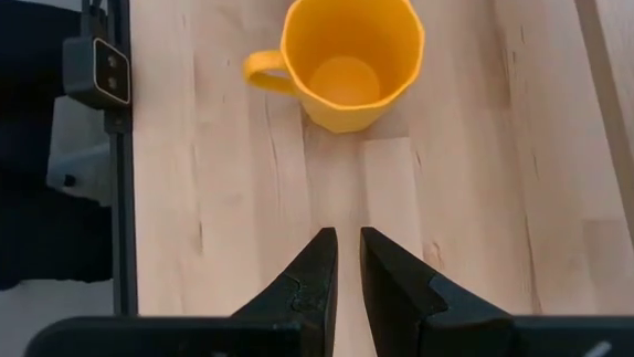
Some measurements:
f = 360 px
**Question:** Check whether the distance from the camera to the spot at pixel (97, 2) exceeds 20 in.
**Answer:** nope

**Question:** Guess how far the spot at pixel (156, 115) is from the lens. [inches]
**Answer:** 13 in or so.

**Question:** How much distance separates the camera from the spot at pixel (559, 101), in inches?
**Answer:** I'd say 12 in.

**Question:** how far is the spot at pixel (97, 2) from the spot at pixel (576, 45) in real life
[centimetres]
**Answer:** approx 42 cm

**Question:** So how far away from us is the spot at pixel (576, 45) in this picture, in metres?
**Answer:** The depth is 0.32 m.

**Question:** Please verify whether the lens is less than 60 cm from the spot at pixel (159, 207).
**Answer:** yep

